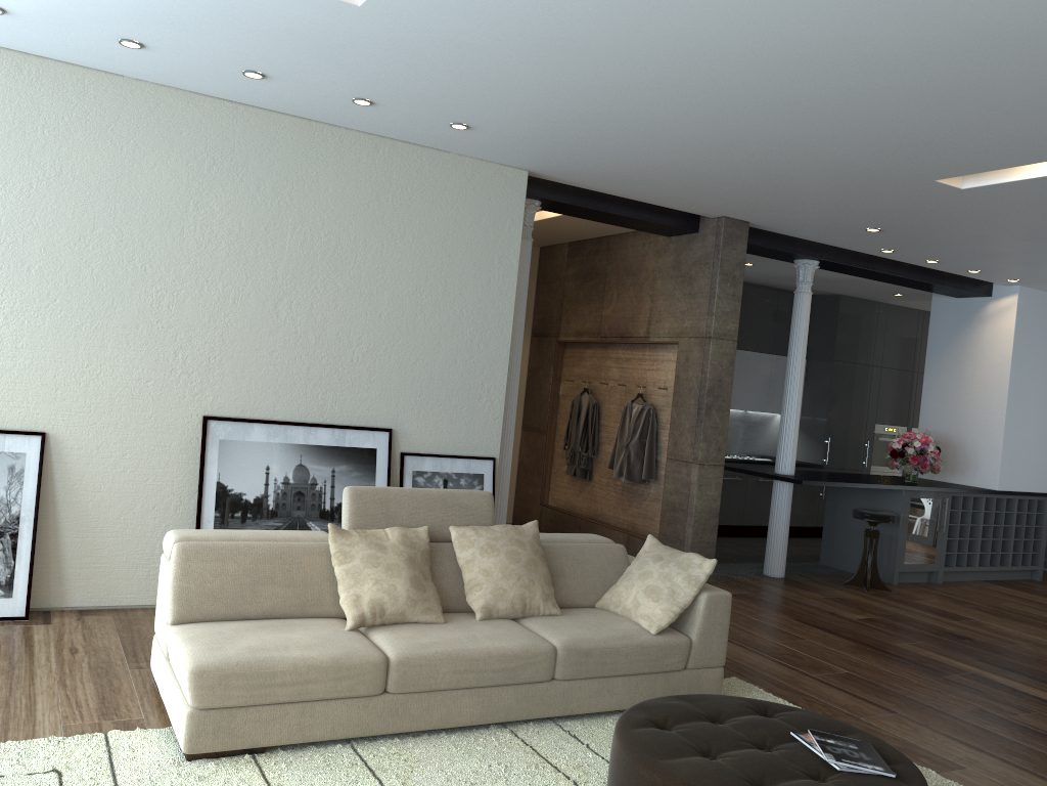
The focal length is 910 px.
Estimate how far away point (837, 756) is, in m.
3.081
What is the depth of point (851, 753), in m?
3.073
